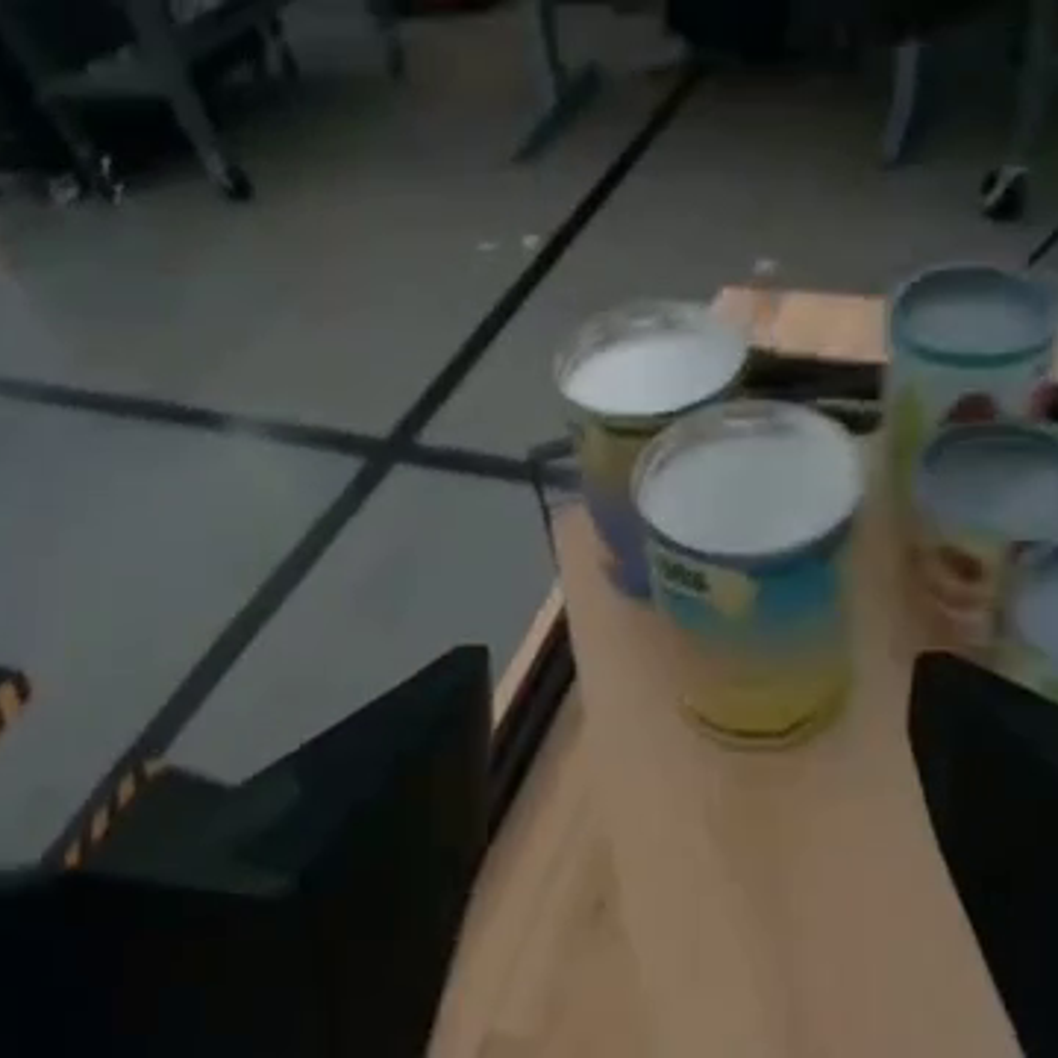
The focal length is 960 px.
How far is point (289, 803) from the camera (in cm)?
6.8
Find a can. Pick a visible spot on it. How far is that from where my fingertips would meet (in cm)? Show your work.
Where the fingertips would meet: at (723, 705), depth ~ 11.0 cm
Can: at (750, 471), depth ~ 28.6 cm
Ahead = object depth - fingertip depth = 28.6 - 11.0 = 17.6 cm
Right of the fingertips ~ 2.5 cm
Down from the fingertips ~ -3.9 cm
Total distance = sqrt(ahead**2 + right**2 + down**2) = sqrt(17.6**2 + 2.5**2 + (-3.9)**2) = 18.2 cm
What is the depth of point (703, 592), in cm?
27.4
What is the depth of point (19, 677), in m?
1.800
